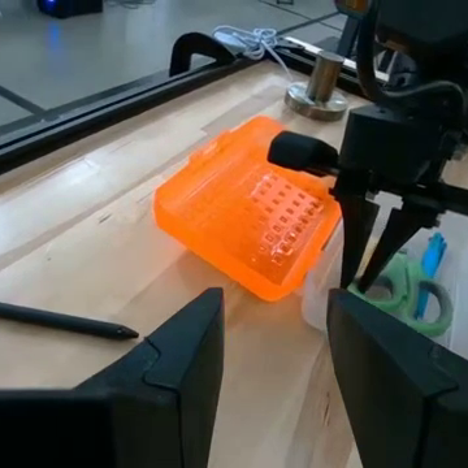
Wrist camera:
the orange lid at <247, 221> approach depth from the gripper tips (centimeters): 27.7
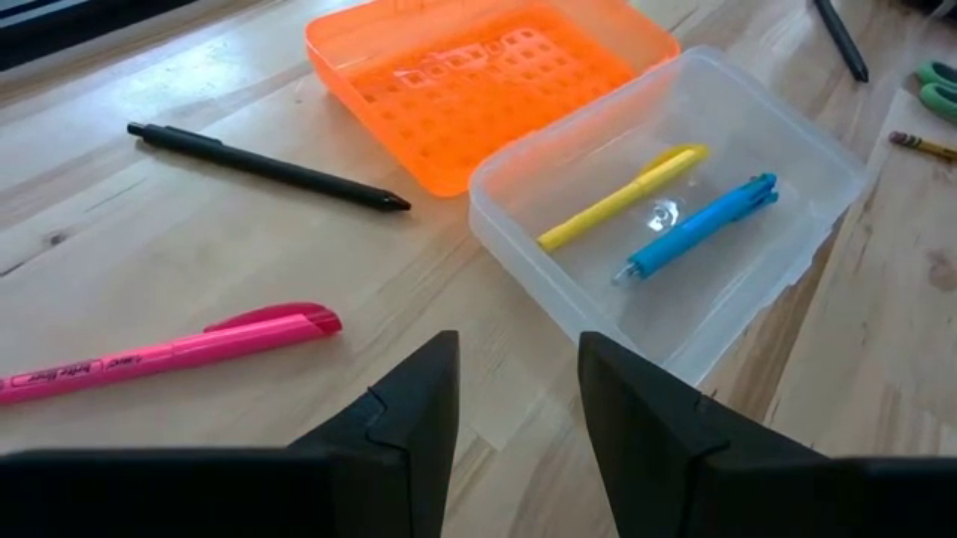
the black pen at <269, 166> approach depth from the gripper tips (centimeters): 14.9
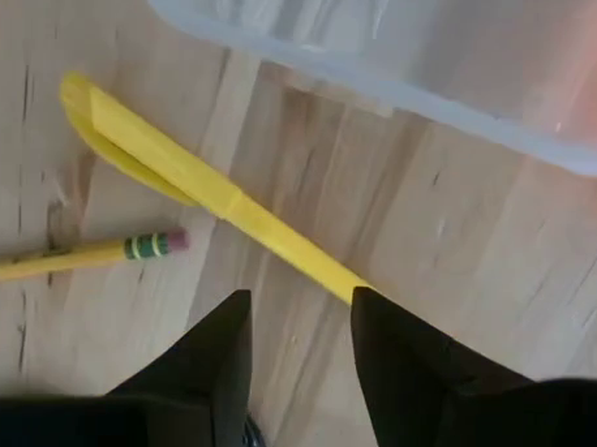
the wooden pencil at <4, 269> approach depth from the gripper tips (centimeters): 3.6
